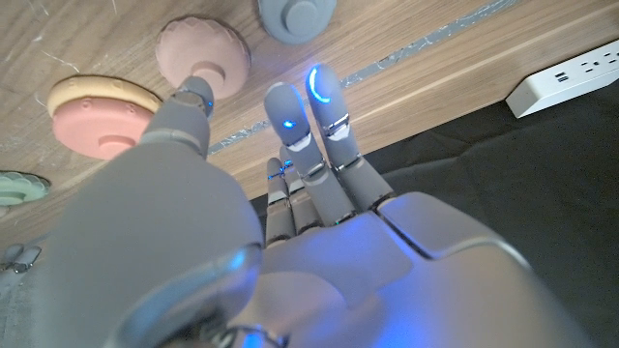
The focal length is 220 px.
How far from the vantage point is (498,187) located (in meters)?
0.405

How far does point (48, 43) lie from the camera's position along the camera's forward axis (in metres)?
0.157

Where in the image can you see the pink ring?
[203, 53]

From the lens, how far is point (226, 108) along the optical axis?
260mm

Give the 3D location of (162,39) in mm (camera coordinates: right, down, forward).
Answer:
(-108, -97, 163)

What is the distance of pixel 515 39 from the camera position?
0.283 m

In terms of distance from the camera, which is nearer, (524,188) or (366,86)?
(366,86)

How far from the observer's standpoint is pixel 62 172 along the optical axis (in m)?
0.286

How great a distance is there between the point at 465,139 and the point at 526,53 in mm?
163

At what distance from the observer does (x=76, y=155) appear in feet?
0.868

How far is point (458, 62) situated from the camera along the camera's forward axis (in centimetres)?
29.6

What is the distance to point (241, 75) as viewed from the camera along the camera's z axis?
0.662 ft

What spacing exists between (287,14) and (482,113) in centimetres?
48.2

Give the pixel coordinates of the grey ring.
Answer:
[296,14]

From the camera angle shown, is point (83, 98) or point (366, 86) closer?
point (83, 98)

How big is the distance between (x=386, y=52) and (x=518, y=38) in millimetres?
195

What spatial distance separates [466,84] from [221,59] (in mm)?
377

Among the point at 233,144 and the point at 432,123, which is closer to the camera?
the point at 233,144

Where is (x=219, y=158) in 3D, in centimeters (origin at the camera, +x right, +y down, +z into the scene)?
(-14.1, -3.1, 35.5)
